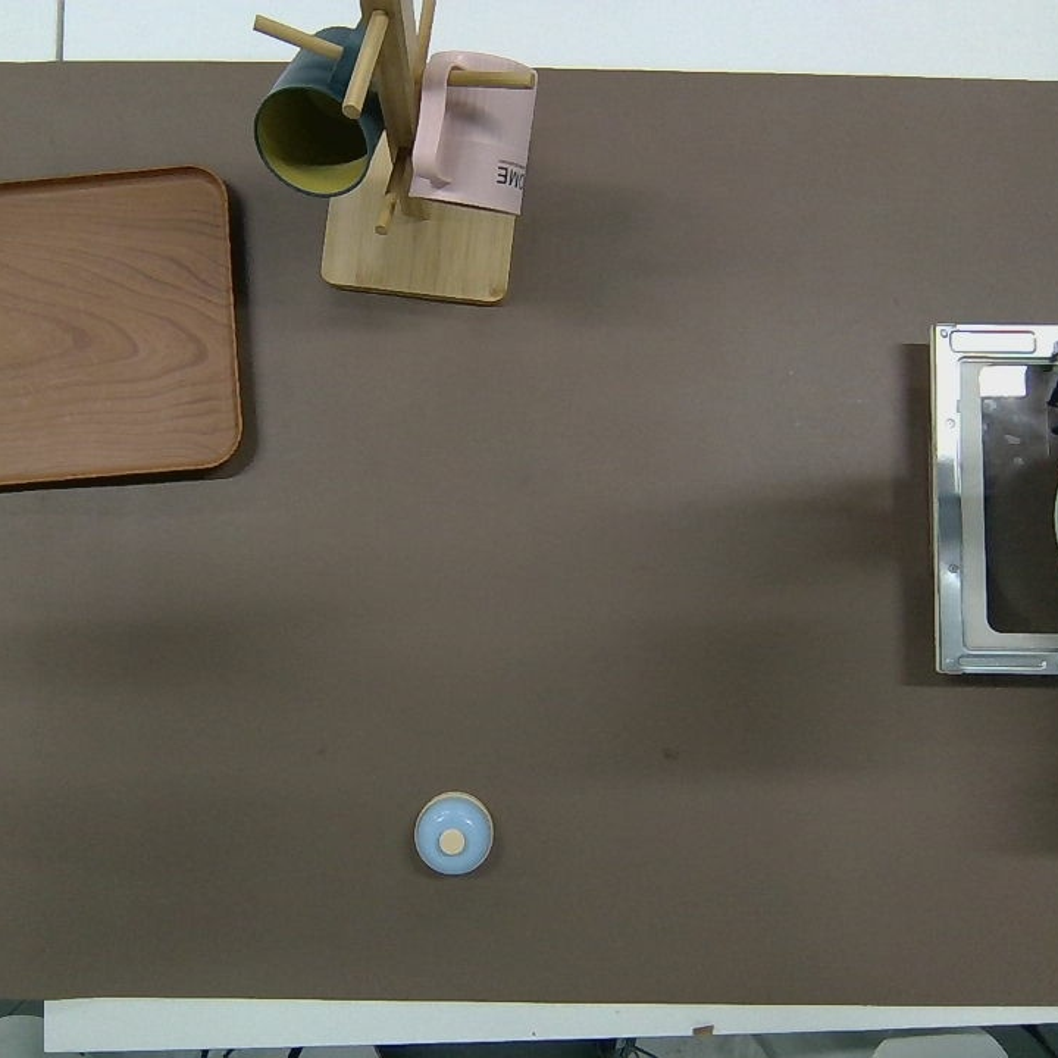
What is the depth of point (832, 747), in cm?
84.0
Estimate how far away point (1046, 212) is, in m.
0.88
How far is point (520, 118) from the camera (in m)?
0.69
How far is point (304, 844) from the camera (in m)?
0.83
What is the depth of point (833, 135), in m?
0.89
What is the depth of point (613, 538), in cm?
85.1
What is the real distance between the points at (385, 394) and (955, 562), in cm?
49.3
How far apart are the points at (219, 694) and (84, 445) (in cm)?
23.9
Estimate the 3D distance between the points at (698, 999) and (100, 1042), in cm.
49.0
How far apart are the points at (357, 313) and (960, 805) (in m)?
0.66
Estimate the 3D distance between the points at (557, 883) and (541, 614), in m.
0.22
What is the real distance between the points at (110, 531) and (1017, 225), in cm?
83.0
